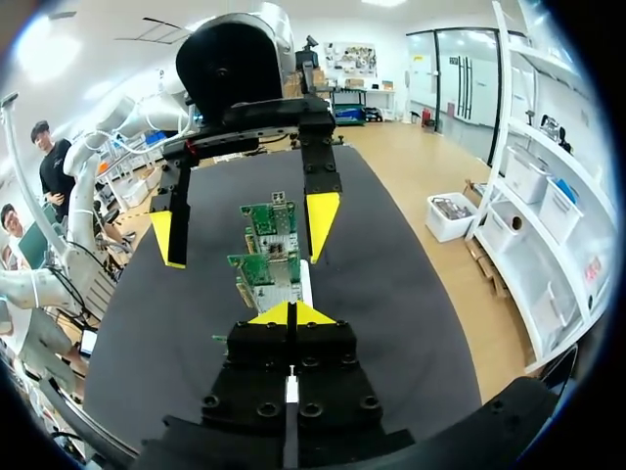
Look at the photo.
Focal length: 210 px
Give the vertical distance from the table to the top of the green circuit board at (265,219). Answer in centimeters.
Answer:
14.5
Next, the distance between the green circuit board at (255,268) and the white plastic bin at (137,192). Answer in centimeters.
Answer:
328.2
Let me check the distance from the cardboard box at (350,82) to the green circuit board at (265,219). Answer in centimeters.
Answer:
422.1
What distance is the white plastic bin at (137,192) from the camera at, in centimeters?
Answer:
234.6
